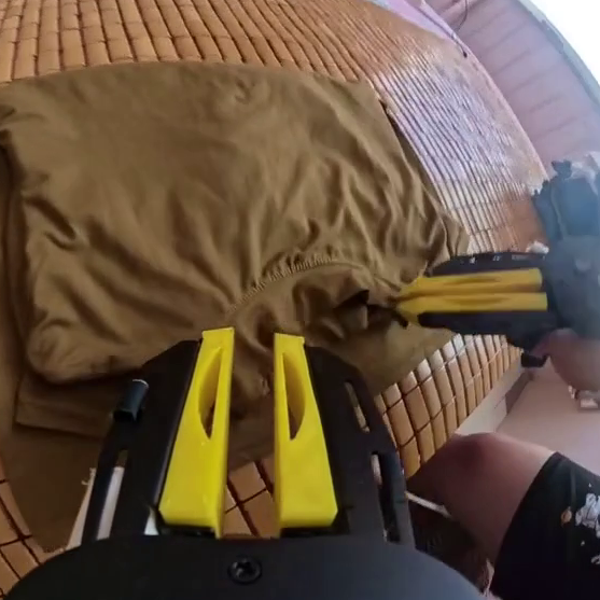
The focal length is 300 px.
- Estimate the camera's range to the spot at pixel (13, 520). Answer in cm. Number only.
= 12
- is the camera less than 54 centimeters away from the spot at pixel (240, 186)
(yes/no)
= yes
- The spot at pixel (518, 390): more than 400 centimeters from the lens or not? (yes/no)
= no
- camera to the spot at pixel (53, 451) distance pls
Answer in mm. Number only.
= 151
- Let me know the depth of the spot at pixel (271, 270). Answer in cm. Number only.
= 27
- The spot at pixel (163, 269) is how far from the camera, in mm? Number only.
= 223
